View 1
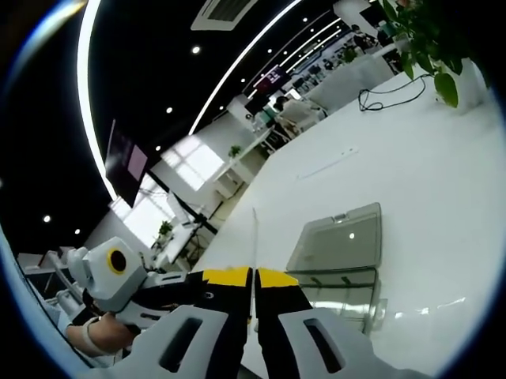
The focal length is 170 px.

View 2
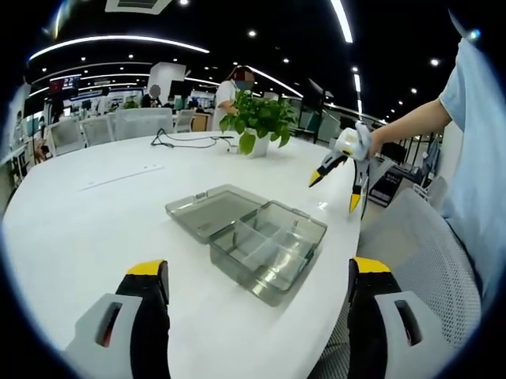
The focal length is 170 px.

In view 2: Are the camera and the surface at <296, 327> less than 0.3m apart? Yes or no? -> yes
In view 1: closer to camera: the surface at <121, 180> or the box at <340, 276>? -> I'd say the box at <340, 276>.
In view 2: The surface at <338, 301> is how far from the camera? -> That's 0.17m.
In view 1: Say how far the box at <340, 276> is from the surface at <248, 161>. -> roughly 3.91m
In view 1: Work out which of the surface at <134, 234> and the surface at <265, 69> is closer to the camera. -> That would be the surface at <134, 234>.
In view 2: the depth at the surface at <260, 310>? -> I'd estimate 0.16m.
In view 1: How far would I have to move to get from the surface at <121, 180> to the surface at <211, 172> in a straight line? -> approx 4.39m
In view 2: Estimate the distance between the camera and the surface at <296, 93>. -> I'd say 4.94m.
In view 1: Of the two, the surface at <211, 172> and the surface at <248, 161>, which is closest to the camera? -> It looks like the surface at <248, 161> is nearer.
